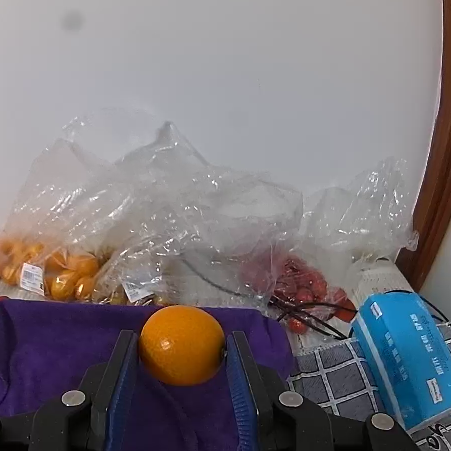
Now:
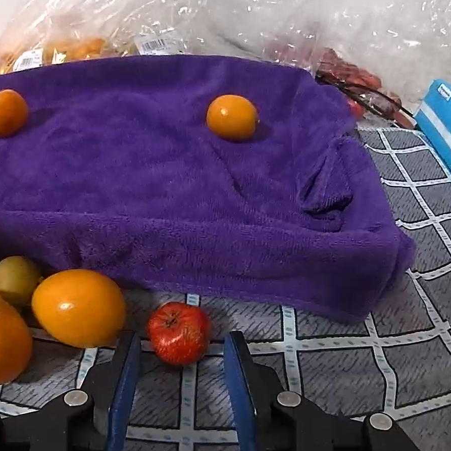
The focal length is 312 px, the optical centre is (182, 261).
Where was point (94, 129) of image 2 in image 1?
hidden
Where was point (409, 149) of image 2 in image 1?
[339, 365]
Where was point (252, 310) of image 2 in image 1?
out of view
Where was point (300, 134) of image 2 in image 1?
hidden
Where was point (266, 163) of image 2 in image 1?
[222, 417]
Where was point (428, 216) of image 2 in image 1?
hidden
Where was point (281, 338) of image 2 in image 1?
out of view
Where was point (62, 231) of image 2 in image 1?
out of view
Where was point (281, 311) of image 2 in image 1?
out of view
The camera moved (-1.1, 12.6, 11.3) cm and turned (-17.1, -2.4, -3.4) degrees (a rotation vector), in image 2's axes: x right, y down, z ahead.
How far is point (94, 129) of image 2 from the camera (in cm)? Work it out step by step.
Same point in image 1: hidden, so can't triangulate
Depth by eye ≈ 21.4 cm
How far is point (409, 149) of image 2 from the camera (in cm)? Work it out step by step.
Same point in image 1: (339, 365)
Lens distortion: too large to triangulate
Depth by eye ≈ 19.7 cm
